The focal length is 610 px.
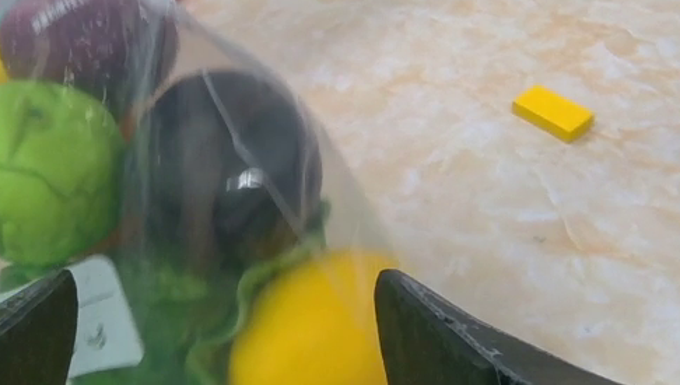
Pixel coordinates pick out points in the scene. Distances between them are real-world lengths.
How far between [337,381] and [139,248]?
0.252ft

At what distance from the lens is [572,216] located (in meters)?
0.42

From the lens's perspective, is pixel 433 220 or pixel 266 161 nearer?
pixel 266 161

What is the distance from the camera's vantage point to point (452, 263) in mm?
406

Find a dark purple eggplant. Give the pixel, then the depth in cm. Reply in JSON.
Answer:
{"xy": [230, 167], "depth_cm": 18.6}

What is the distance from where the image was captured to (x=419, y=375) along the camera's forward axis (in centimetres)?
11.9

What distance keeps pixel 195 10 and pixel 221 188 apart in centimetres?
53.6

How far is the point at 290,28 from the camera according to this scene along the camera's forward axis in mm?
609

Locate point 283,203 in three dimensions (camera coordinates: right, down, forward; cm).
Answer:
(-1.9, 0.4, 19.4)

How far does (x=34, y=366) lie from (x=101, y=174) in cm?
8.0

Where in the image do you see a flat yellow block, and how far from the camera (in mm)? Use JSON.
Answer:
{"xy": [551, 112], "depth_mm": 461}

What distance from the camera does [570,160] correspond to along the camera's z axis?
447 millimetres

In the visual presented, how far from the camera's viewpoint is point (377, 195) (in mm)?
453

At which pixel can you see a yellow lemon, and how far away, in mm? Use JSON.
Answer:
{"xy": [307, 356], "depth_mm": 195}

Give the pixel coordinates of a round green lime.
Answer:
(34,174)

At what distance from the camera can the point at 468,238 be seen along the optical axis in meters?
0.42

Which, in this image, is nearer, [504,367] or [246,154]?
[504,367]

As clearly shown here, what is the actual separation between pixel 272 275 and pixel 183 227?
0.109 ft

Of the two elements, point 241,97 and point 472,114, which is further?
point 472,114

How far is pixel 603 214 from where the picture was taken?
0.41 meters

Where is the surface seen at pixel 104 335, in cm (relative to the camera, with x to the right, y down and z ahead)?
(-7.7, 4.7, 18.7)
